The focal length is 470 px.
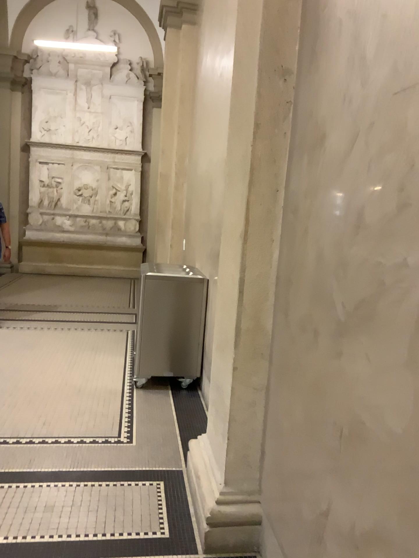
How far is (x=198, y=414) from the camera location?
358 cm

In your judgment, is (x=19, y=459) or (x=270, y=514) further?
(x=19, y=459)

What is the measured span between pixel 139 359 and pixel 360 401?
291cm

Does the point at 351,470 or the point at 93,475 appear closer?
the point at 351,470

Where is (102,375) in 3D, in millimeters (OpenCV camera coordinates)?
(-985, 892, 4289)

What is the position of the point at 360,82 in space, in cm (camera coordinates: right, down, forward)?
(45, -58, 141)

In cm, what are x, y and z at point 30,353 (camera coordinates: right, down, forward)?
(-182, 77, 476)

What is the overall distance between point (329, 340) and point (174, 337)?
2686 mm

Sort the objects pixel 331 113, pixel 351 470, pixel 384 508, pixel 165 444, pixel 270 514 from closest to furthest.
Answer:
pixel 384 508 → pixel 351 470 → pixel 331 113 → pixel 270 514 → pixel 165 444

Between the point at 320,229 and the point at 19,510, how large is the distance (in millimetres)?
2008

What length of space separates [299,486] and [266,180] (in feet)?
4.03

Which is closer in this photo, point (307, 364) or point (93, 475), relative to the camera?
point (307, 364)

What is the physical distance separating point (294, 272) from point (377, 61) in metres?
0.84

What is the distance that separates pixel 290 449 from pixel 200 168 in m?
3.02

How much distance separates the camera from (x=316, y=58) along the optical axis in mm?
1766

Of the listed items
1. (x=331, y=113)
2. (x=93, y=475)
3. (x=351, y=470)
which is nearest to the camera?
(x=351, y=470)

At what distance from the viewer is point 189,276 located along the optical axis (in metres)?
3.93

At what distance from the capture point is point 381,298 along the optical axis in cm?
122

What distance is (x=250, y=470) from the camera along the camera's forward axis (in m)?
2.19

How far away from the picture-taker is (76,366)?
4.47 metres

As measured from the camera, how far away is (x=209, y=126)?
13.3 ft

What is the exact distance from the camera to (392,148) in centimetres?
121

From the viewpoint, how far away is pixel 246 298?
210 cm
